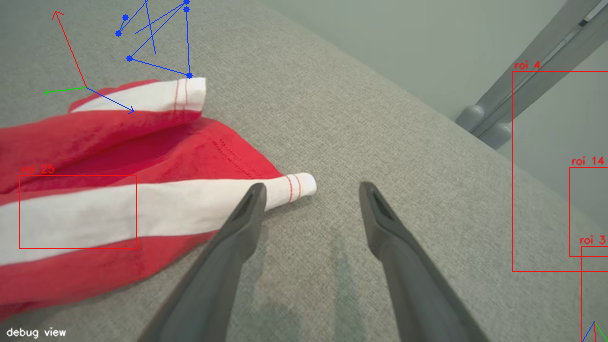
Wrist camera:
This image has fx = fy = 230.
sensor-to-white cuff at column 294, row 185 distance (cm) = 13.4
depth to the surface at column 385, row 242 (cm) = 7.6
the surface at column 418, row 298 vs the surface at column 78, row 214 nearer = surface at column 418, row 298
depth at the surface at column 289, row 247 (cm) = 13.5
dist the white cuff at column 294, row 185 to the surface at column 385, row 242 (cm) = 6.8
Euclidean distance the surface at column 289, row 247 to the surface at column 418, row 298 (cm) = 8.6
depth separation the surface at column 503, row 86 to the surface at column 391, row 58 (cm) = 10.1
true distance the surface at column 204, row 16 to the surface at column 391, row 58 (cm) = 38.9
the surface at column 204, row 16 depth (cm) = 26.0
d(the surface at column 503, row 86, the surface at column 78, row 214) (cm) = 56.3
